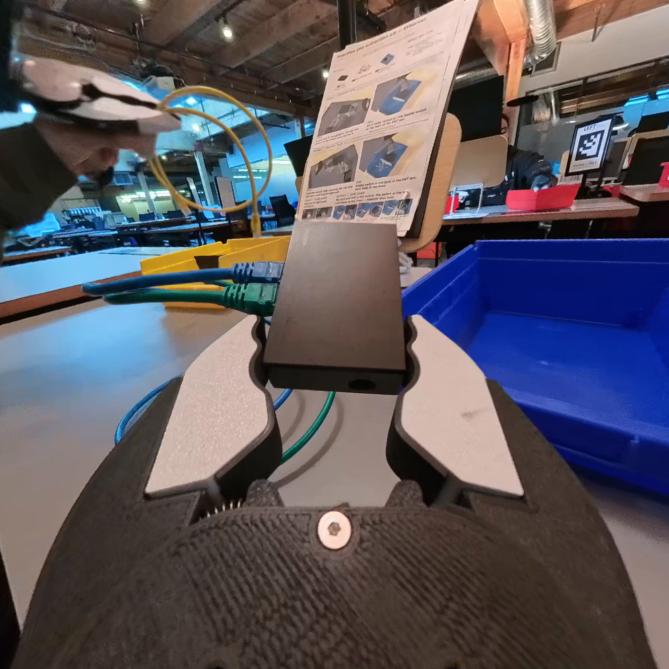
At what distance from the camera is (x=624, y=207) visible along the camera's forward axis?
123.7 centimetres

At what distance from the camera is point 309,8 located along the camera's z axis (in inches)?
155.61

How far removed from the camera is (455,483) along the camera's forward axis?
0.062 metres

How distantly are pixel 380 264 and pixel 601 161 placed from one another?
2623 mm

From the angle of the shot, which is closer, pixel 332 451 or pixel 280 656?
pixel 280 656

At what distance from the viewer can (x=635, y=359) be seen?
0.281m

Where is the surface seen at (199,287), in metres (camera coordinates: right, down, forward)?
(-0.265, -0.091, 0.551)

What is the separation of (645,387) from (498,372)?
112mm

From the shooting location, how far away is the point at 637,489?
170 mm

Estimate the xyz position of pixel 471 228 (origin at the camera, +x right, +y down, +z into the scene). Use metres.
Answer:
(0.815, -0.627, 1.664)

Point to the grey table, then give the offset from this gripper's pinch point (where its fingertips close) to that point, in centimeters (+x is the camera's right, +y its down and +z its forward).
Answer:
(72,362), offset (-38.4, 4.9, 26.6)

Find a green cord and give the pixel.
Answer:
(163, 296)

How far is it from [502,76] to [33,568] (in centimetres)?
187.0

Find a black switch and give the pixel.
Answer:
(336, 300)

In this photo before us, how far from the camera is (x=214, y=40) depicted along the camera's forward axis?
4542 millimetres

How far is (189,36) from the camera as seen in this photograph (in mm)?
4362

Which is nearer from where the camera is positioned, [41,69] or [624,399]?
[624,399]

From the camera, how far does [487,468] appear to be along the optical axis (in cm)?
6.4

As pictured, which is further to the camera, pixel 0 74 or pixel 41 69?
pixel 41 69

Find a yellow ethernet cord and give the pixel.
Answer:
(266, 153)

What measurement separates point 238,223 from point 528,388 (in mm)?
4009
